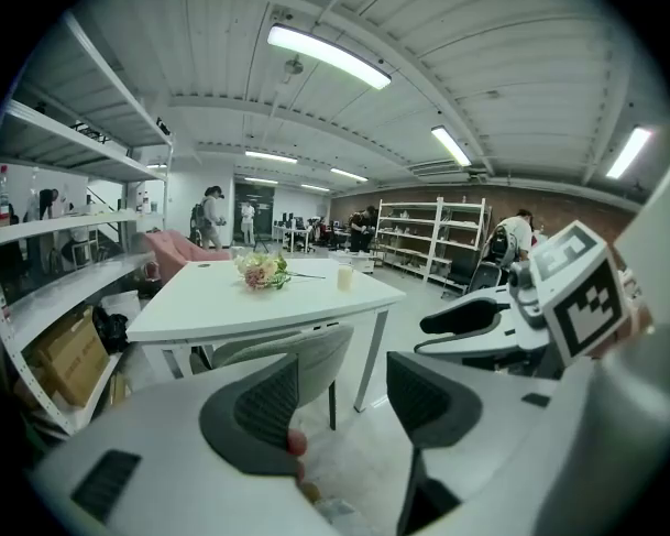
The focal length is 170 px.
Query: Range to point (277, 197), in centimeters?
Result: roughly 496.9 centimeters
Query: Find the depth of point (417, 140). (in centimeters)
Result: roughly 258.4 centimeters
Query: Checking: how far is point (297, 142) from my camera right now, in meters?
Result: roughly 3.344 meters
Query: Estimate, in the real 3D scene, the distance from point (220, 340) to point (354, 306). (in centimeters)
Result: roughly 36.4 centimeters
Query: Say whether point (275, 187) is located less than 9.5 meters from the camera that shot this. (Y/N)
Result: Y
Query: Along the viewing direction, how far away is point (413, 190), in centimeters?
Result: roughly 434.2 centimeters
